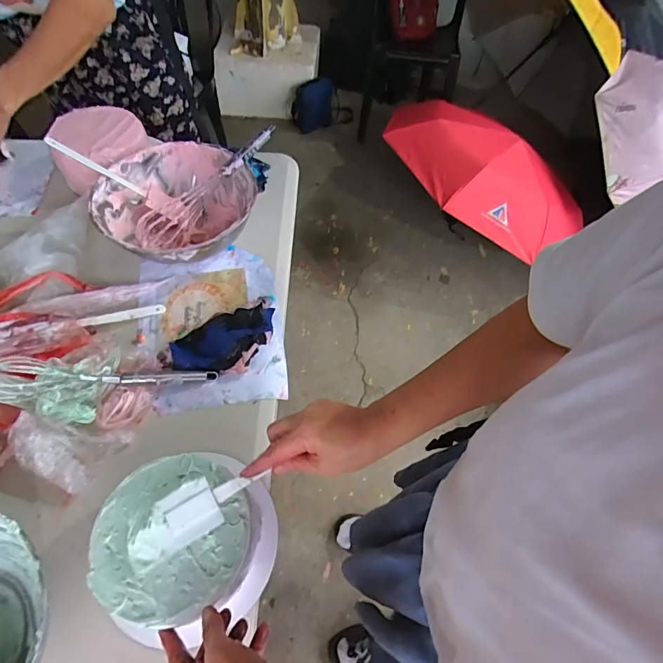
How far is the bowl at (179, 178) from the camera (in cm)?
68.1
